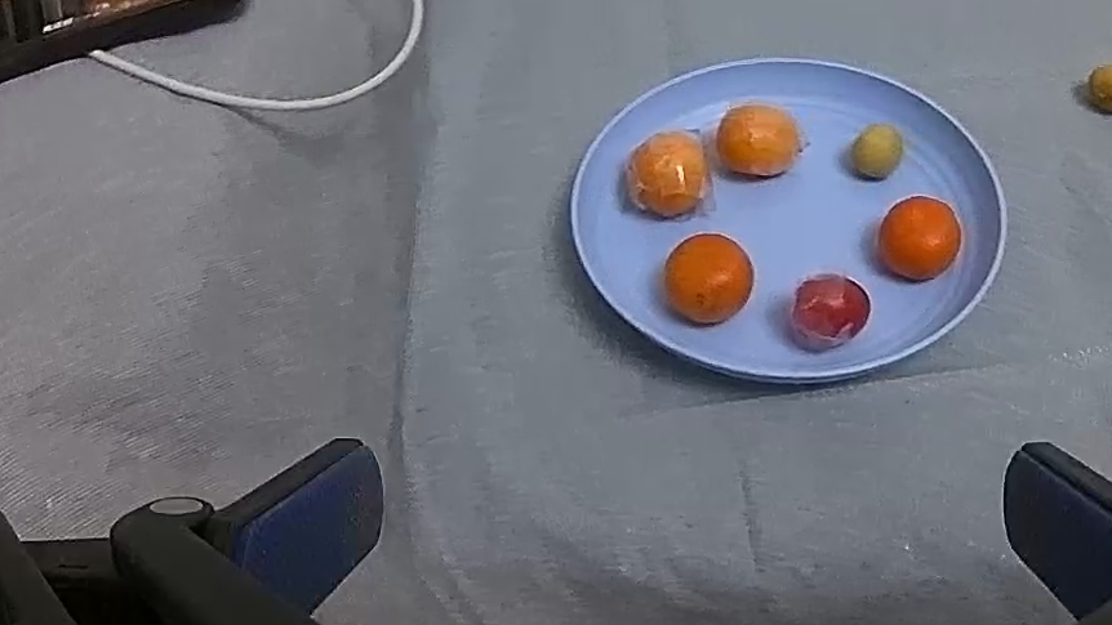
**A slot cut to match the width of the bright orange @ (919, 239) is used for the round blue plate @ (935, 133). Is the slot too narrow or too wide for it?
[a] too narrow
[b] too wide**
[a]

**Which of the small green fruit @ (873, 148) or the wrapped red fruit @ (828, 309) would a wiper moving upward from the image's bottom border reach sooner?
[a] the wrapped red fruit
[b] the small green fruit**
[a]

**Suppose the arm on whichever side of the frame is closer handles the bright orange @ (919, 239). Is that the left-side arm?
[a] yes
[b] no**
[b]

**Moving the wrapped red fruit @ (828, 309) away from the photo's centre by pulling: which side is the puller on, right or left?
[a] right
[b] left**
[a]

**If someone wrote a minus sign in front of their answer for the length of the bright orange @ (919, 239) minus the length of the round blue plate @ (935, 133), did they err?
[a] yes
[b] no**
[b]

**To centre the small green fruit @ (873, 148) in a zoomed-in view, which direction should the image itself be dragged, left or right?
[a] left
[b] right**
[a]

